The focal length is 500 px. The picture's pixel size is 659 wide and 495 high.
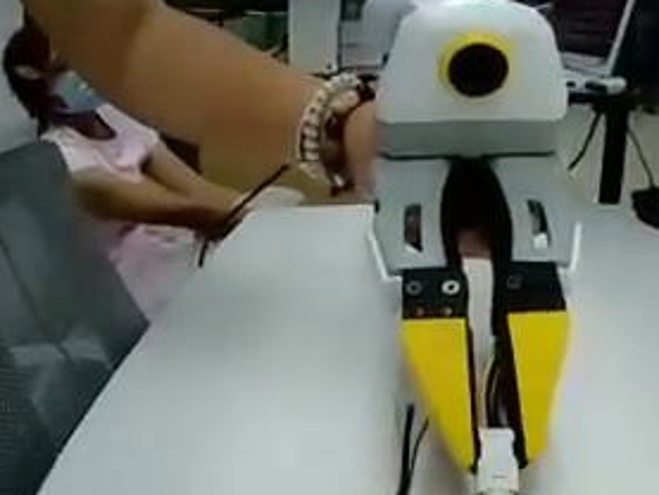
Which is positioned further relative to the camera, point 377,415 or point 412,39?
point 377,415

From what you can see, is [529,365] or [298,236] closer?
[529,365]

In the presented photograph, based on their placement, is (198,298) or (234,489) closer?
(234,489)

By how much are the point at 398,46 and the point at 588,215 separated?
424 millimetres

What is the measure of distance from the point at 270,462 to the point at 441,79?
0.200 metres

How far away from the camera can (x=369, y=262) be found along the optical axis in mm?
455

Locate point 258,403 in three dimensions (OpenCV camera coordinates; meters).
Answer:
(-0.046, 0.091, 0.293)

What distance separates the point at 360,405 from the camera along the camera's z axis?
11.00 inches

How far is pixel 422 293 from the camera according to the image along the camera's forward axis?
167 mm

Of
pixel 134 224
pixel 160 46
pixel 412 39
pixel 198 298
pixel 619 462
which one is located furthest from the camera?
pixel 134 224

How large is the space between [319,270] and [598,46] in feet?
1.328

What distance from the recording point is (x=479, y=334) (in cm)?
32.3

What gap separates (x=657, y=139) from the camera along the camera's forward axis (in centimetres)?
429.8

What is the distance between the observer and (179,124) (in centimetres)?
34.8

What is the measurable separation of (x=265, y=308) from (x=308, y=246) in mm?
120

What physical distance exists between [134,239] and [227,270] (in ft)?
1.994

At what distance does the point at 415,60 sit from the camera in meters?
0.184

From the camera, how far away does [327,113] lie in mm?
280

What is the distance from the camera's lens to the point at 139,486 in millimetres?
239

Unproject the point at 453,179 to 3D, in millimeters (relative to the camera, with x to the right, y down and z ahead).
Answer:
(53, -30, 212)

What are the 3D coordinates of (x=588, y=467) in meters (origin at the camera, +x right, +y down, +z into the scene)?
(0.121, 0.109, 0.205)

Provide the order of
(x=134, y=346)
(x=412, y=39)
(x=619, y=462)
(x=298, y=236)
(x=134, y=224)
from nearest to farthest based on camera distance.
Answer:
(x=412, y=39) → (x=619, y=462) → (x=134, y=346) → (x=298, y=236) → (x=134, y=224)

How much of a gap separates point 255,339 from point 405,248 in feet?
0.670
